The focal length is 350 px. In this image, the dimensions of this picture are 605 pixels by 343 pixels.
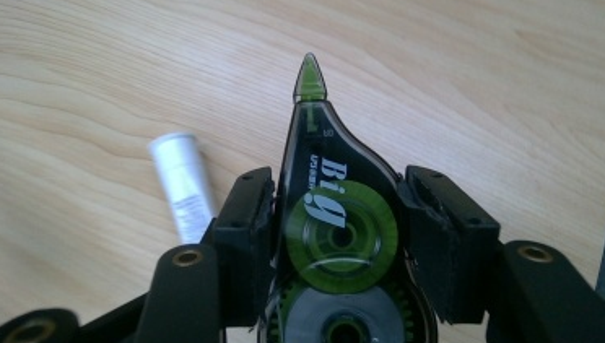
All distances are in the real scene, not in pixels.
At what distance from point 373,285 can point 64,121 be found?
22.2cm

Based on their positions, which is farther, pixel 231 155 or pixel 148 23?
pixel 148 23

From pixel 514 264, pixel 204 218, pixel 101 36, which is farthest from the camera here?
pixel 101 36

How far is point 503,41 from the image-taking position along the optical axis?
227 mm

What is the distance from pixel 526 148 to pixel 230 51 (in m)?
0.19

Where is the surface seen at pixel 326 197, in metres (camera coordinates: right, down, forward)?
(0.006, 0.007, 0.090)

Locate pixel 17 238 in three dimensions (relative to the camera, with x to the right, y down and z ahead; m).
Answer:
(-0.162, 0.038, 0.202)

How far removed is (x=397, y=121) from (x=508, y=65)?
8.3 cm

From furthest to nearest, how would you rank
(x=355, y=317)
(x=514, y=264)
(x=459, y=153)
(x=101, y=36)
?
(x=101, y=36)
(x=459, y=153)
(x=355, y=317)
(x=514, y=264)

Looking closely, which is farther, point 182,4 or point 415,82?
point 182,4

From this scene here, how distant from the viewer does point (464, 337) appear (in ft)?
0.59

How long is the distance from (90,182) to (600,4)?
348 mm

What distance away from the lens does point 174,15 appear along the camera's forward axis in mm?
240

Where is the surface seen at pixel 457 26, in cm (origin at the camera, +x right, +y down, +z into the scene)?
(10.3, -9.6, 23.1)

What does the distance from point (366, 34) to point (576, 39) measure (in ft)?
0.45

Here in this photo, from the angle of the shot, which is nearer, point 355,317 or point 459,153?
point 355,317

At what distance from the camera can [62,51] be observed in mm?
235

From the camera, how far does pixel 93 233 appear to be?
20.1cm

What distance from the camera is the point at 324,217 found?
0.09m

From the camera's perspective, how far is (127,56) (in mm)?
233

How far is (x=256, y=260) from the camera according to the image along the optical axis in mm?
75

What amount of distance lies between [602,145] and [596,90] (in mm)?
37

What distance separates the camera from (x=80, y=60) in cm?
23.3
